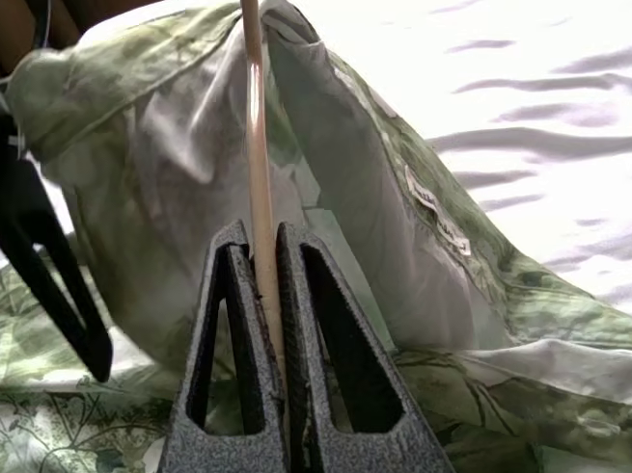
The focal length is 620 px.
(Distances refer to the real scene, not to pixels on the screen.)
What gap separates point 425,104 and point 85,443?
0.367 metres

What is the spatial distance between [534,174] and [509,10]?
214 mm

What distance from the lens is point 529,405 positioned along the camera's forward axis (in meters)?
0.266

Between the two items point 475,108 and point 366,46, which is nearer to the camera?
point 475,108

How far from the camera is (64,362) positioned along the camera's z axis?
1.328 ft

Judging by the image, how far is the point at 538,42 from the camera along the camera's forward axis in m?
0.551

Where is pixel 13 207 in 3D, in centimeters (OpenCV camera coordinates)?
(-9.7, -1.0, 18.8)

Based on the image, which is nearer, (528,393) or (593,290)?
(528,393)

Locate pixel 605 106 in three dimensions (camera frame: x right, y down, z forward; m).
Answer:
(0.204, -0.093, 0.486)

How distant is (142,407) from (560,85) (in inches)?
15.34

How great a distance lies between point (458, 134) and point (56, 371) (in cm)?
34.1

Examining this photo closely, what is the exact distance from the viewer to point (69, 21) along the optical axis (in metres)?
1.394

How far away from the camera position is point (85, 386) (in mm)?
377

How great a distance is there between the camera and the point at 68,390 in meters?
0.381

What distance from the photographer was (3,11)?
4.110ft

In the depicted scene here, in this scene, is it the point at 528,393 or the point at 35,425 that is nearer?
the point at 528,393

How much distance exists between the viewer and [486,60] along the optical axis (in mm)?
550

